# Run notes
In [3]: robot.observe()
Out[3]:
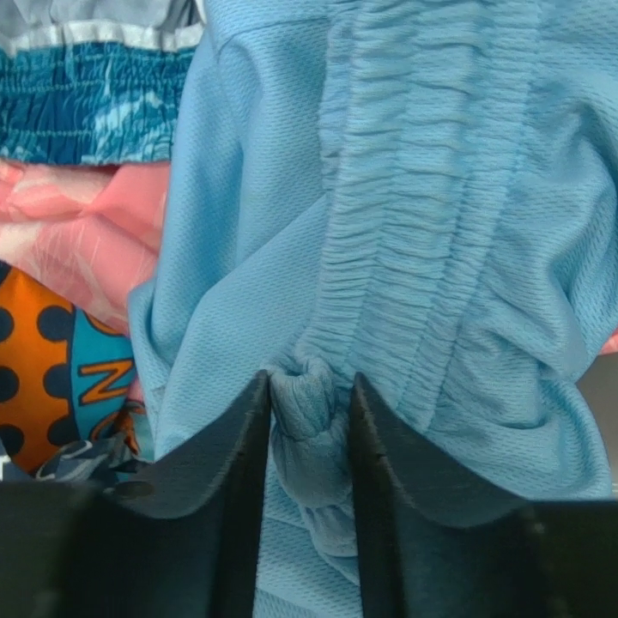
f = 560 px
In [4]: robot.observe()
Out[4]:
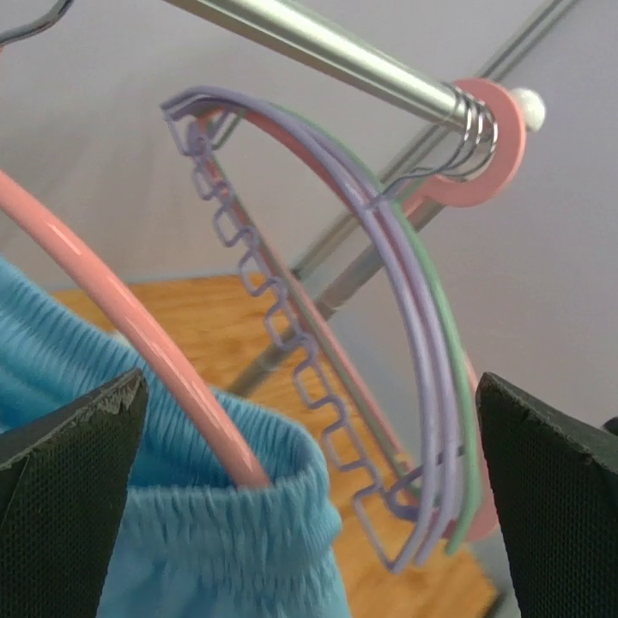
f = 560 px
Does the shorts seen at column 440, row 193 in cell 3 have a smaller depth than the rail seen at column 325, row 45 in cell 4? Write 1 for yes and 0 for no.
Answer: 1
